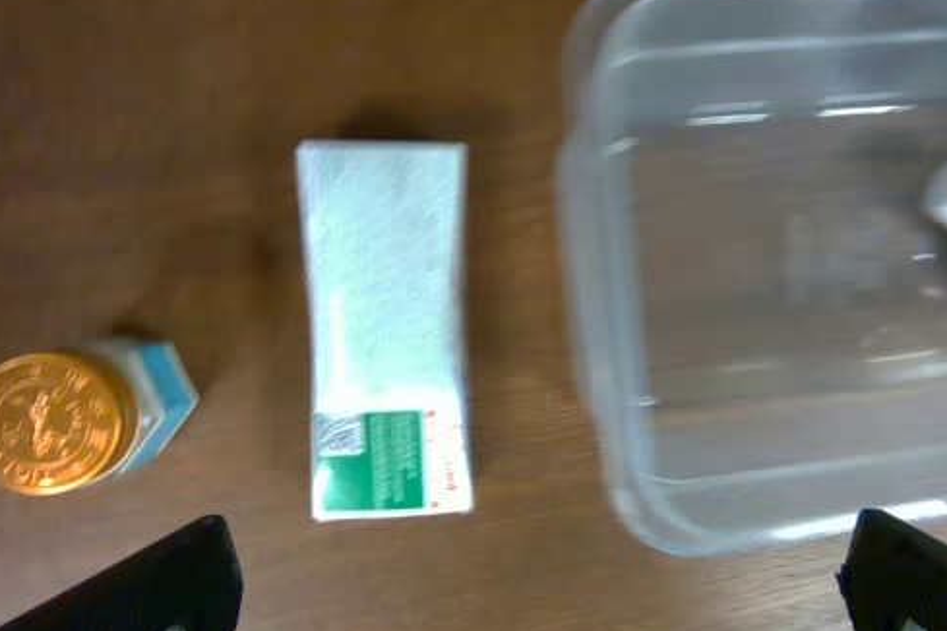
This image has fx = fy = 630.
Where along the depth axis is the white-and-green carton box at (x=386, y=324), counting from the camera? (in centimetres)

The white-and-green carton box at (x=386, y=324) sits about 19.8 centimetres away.

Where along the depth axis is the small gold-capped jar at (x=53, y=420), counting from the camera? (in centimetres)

The small gold-capped jar at (x=53, y=420) sits about 16.6 centimetres away.

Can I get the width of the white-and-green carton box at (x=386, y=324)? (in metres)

Maybe 0.048 metres.

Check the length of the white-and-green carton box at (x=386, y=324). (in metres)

I'd say 0.120 metres.

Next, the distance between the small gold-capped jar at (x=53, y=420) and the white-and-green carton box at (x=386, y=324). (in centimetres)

Close to 9.1 centimetres.

